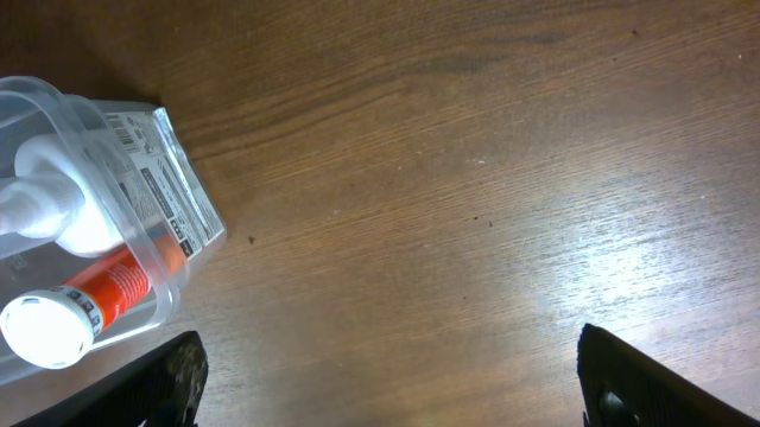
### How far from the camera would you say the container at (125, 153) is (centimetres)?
Looks like 20.2 cm.

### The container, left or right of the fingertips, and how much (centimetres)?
Probably 13.4 cm to the left.

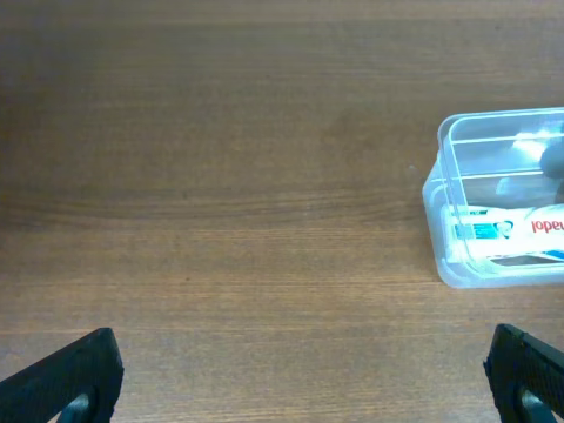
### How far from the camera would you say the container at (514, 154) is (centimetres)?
Looks like 35.9 cm.

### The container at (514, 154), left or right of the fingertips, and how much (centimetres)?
Probably 19.5 cm to the right.

